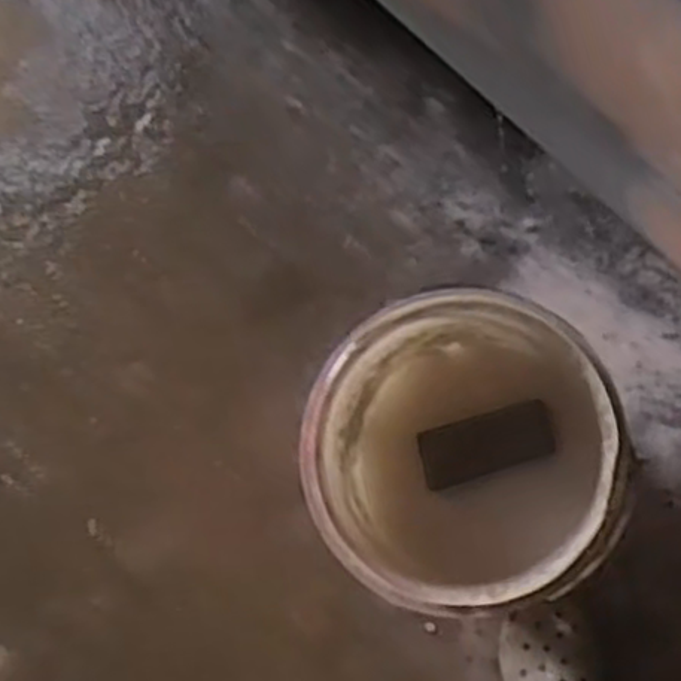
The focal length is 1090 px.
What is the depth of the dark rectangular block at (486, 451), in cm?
121.1
